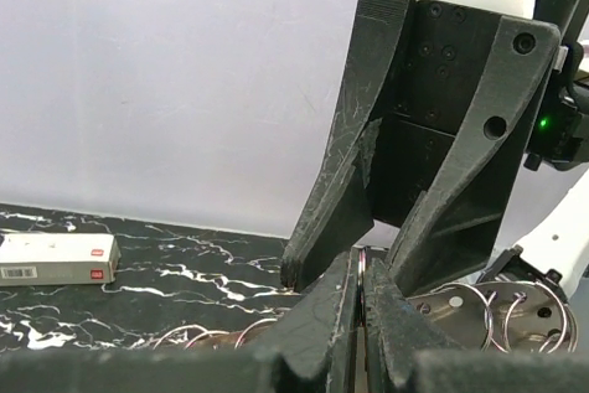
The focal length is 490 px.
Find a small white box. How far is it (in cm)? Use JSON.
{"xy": [52, 259], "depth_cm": 52.3}
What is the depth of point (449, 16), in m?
0.196
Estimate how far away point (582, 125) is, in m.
0.298
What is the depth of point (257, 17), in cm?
60.4
